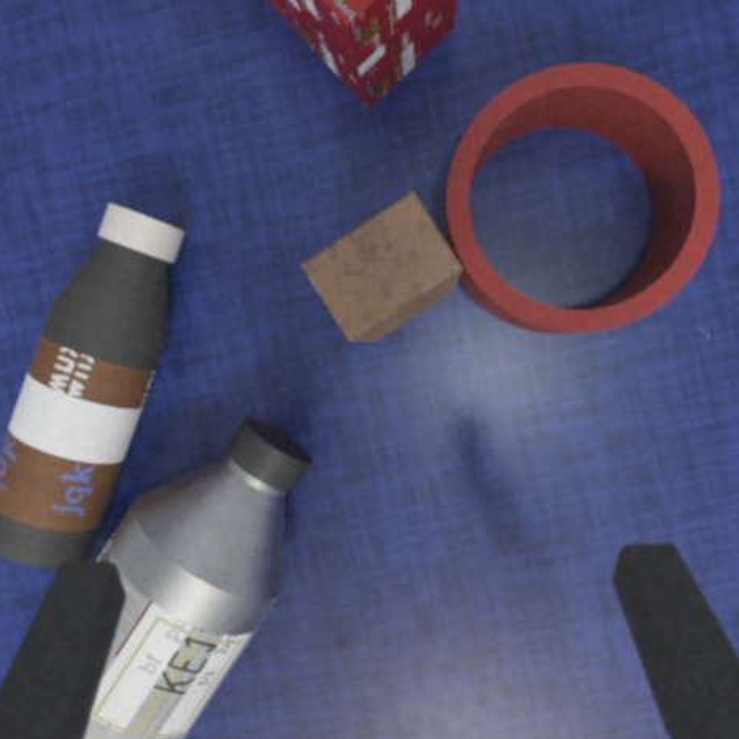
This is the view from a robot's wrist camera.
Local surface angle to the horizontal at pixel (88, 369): 18°
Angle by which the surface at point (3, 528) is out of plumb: 82°
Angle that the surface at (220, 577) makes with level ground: 39°
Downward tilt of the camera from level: 85°
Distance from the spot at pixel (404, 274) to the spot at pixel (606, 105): 0.12m
